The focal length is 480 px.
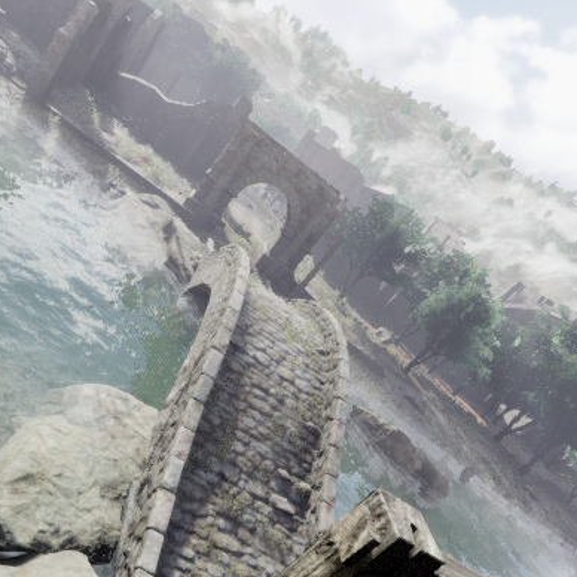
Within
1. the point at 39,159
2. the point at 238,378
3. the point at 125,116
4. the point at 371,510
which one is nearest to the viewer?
the point at 371,510

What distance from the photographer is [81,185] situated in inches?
875

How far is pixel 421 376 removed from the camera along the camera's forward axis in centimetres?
3965

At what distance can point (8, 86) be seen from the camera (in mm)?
23566

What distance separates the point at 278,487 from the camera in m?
10.8

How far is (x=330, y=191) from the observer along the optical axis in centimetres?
2835

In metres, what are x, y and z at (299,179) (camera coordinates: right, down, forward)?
(0.43, -6.27, 27.99)

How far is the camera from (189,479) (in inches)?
369

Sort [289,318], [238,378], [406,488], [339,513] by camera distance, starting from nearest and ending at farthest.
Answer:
[238,378], [289,318], [339,513], [406,488]

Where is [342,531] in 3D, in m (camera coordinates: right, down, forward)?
(0.23, 1.11, 2.17)

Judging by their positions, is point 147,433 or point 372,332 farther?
point 372,332

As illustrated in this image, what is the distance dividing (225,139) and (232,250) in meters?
23.0

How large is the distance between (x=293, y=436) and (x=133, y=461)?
4013mm

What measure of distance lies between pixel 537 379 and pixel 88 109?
3951 centimetres

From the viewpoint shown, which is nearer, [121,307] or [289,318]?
[289,318]

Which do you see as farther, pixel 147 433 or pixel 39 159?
pixel 39 159

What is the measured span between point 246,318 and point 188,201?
16160 millimetres

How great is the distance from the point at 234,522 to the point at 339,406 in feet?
14.0

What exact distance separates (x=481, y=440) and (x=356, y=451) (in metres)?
20.1

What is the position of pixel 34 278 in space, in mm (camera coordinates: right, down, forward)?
(-8592, -334, 15073)

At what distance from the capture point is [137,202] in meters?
23.8

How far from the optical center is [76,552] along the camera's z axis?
6.90 metres

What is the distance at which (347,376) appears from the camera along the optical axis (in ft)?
44.3
